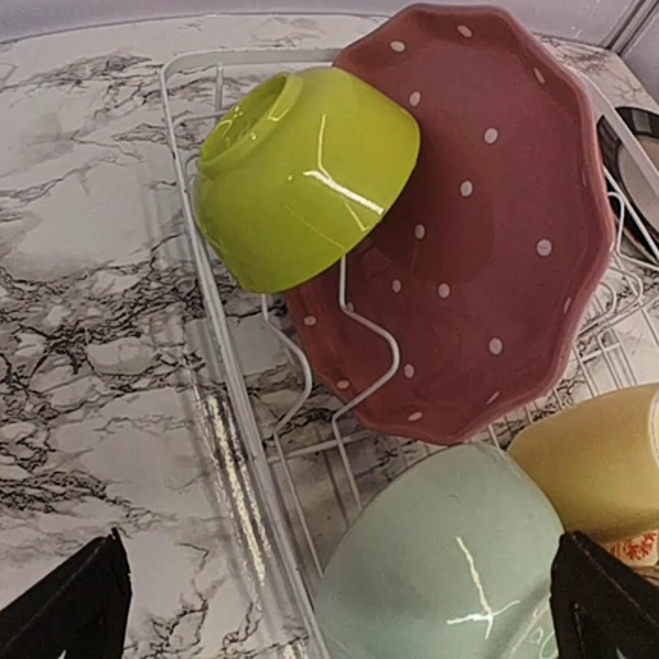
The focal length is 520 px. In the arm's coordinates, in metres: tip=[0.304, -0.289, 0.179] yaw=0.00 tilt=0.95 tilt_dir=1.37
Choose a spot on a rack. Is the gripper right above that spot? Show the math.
Rack: pixel (318, 467)
Spot straight below the gripper: (253, 562)
Offset right in the image ≈ 0.035 m
Offset up in the image ≈ 0.053 m
Image right, in the arm's axes = (cos(yaw), sin(yaw)) = (cos(0.00), sin(0.00)) = (1.000, 0.000)
Image up, in the arm's axes = (-sin(yaw), cos(yaw)) = (0.000, 1.000)
Move = offset right * image right + offset up * image up = 0.035 * (1.000, 0.000) + 0.053 * (0.000, 1.000) = (0.035, 0.053) m
New position = tip + move = (0.304, -0.289) + (0.035, 0.053) = (0.339, -0.236) m
Length of the move = sqrt(0.035^2 + 0.053^2) = 0.064 m
Lined up (within 0.02 m)? 0.064 >= 0.02, so no
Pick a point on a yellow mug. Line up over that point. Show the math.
Yellow mug: pixel (623, 461)
Spot straight below the gripper: (253, 562)
Offset right in the image ≈ 0.145 m
Offset up in the image ≈ 0.032 m
Image right, in the arm's axes = (cos(yaw), sin(yaw)) = (cos(0.00), sin(0.00)) = (1.000, 0.000)
Image up, in the arm's axes = (-sin(yaw), cos(yaw)) = (0.000, 1.000)
Move = offset right * image right + offset up * image up = 0.145 * (1.000, 0.000) + 0.032 * (0.000, 1.000) = (0.145, 0.032) m
New position = tip + move = (0.304, -0.289) + (0.145, 0.032) = (0.449, -0.257) m
Length of the move = sqrt(0.145^2 + 0.032^2) = 0.148 m
Lined up before moving (within 0.02 m)? 0.148 >= 0.02, so no
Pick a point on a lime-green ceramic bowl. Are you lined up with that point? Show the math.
Lime-green ceramic bowl: pixel (309, 160)
Spot straight below the gripper: (253, 562)
Offset right in the image ≈ 0.000 m
Offset up in the image ≈ 0.139 m
Image right, in the arm's axes = (cos(yaw), sin(yaw)) = (cos(0.00), sin(0.00)) = (1.000, 0.000)
Image up, in the arm's axes = (-sin(yaw), cos(yaw)) = (0.000, 1.000)
Move = offset right * image right + offset up * image up = 0.000 * (1.000, 0.000) + 0.139 * (0.000, 1.000) = (0.000, 0.139) m
New position = tip + move = (0.304, -0.289) + (0.000, 0.139) = (0.304, -0.150) m
Length of the move = sqrt(0.000^2 + 0.139^2) = 0.139 m
Lined up (within 0.02 m)? 0.139 >= 0.02, so no
